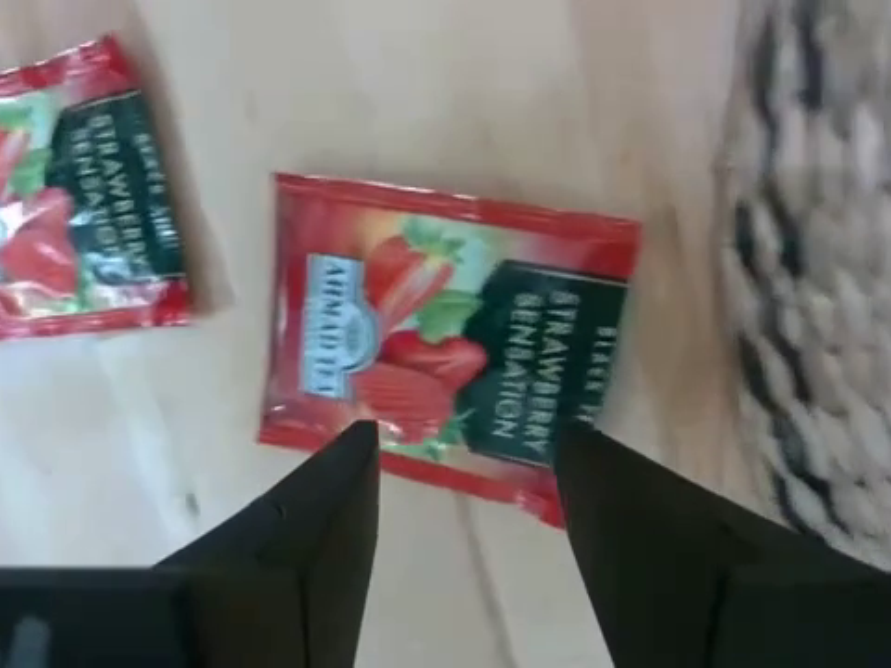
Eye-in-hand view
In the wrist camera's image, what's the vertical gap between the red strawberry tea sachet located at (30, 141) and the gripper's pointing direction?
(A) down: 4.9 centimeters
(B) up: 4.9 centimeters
(B) up: 4.9 centimeters
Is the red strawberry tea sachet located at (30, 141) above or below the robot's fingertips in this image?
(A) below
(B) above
(B) above
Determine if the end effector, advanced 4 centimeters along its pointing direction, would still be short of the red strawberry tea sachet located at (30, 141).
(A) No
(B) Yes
(B) Yes
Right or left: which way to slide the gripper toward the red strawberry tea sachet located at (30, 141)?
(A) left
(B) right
(A) left
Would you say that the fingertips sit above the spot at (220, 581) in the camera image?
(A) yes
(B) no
(A) yes
